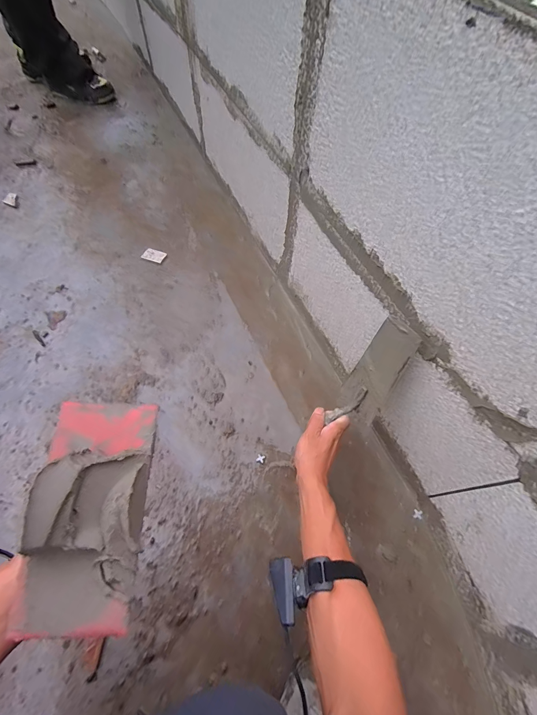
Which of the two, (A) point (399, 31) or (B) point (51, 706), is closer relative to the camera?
(A) point (399, 31)

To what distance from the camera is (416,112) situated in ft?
1.138

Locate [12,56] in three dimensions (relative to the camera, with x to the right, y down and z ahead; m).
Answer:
(-1.457, -1.716, 1.839)

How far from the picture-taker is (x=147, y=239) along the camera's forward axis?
3.286 ft

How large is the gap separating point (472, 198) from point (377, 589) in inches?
24.78

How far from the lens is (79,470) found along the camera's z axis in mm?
265

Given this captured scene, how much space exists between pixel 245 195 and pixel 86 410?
0.815 meters

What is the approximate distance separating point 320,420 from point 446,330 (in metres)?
0.233

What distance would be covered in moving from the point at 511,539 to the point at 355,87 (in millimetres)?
627

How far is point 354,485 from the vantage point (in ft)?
2.237

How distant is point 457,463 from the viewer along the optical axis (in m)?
0.500

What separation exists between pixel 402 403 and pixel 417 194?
34.7cm

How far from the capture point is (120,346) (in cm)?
82.2

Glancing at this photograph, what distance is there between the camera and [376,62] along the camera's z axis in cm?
36.8

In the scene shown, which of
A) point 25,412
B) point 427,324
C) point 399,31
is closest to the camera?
point 399,31

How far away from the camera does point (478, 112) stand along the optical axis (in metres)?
0.291

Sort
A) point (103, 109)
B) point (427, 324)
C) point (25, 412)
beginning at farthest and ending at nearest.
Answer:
1. point (103, 109)
2. point (25, 412)
3. point (427, 324)

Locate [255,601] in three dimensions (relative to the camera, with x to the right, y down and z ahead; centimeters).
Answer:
(-2.3, 43.0, 56.8)

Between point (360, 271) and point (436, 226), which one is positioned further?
point (360, 271)

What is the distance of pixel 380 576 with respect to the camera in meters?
0.588

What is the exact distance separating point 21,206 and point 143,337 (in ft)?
2.488

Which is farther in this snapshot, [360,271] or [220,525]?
[220,525]

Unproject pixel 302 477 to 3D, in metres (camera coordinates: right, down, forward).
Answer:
(0.051, 0.179, 0.481)
